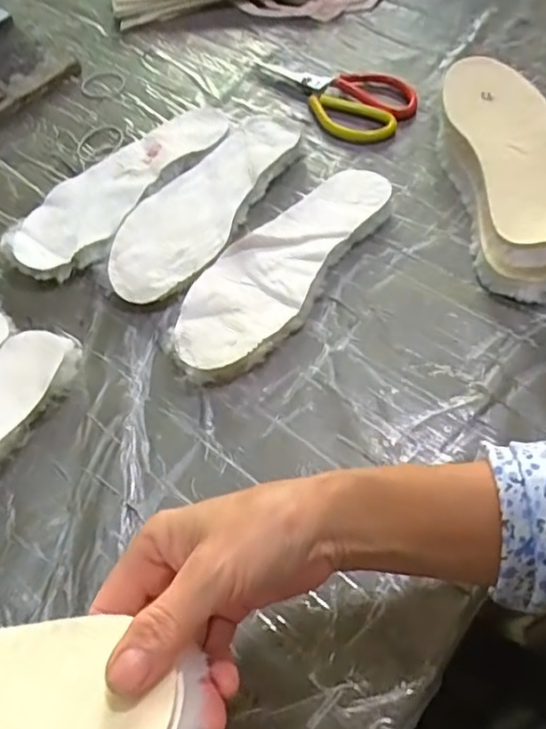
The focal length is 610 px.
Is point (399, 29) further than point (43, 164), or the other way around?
point (399, 29)

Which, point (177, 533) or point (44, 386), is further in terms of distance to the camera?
point (44, 386)

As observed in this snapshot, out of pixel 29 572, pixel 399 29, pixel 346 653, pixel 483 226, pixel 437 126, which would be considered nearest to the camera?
pixel 346 653

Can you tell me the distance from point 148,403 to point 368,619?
214mm

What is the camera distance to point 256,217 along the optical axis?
1.823 ft

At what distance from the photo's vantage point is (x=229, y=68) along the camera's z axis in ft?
2.230

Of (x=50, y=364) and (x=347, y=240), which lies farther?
(x=347, y=240)

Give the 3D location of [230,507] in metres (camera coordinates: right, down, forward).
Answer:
(-0.019, 0.065, 0.275)

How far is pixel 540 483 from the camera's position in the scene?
28.6 centimetres

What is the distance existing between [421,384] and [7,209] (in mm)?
419

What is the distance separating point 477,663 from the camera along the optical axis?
0.434 metres

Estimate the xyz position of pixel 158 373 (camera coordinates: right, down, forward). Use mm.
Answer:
(-87, 7, 462)

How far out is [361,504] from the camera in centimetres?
28.0

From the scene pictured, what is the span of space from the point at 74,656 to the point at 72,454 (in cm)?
20.6

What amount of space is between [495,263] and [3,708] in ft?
1.404

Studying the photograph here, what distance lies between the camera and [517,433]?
1.385 ft

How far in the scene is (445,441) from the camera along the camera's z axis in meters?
0.417

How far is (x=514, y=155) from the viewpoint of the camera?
1.731 feet

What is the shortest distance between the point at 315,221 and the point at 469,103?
0.602 ft

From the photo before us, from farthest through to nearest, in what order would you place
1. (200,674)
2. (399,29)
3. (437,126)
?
(399,29) → (437,126) → (200,674)

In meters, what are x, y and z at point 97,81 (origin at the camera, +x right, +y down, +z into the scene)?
(-0.198, -0.319, 0.683)

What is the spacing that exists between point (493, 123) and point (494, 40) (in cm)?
16.7

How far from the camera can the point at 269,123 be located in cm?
60.8
